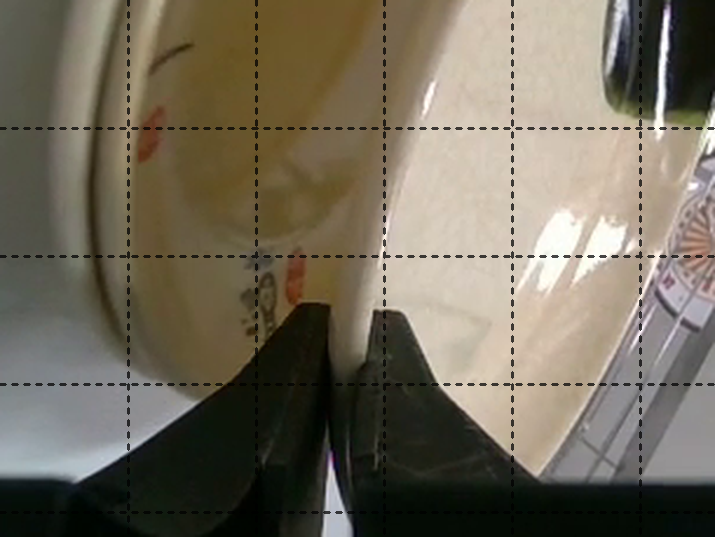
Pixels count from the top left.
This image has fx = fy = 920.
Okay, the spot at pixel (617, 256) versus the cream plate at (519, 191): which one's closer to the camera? The cream plate at (519, 191).
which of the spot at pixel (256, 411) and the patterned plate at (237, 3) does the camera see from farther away The patterned plate at (237, 3).
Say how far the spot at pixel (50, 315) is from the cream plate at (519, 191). 100mm.
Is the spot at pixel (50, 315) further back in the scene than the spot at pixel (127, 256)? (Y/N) Y.
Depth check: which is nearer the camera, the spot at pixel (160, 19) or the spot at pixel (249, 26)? The spot at pixel (160, 19).
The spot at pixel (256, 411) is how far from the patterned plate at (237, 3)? 70mm.
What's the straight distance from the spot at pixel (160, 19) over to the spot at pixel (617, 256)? 155mm.
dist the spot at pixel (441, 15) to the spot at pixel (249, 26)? 45mm.
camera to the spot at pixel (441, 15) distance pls 112mm.
